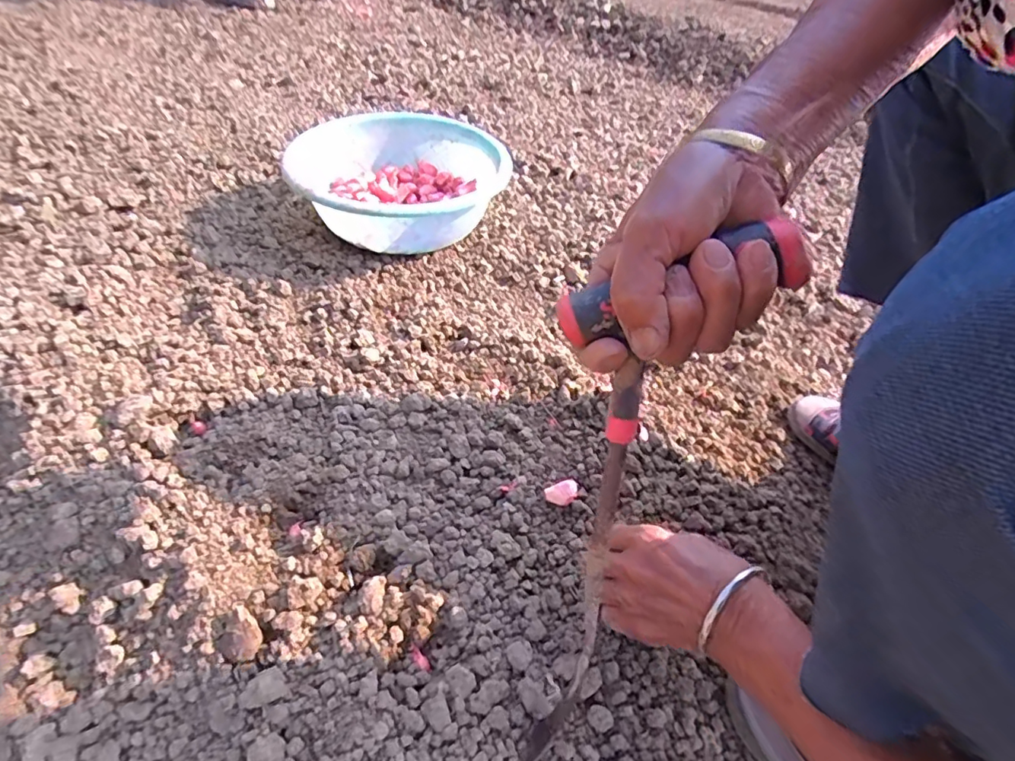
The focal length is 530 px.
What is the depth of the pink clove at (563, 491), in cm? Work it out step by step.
Opposite edges: (543, 491), (578, 491)
Actual size ~ 3.2 cm
Size in pixels = 578 - 543 = 35 px
Depth = focal length * actual size / size in pixels = 530 * 3.2 / 35 = 48.5 cm
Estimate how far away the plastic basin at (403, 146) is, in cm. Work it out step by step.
Opposite edges: (281, 173), (513, 173)
Actual size ~ 34.9 cm
Size in pixels = 513 - 281 = 232 px
Depth = focal length * actual size / size in pixels = 530 * 34.9 / 232 = 79.7 cm
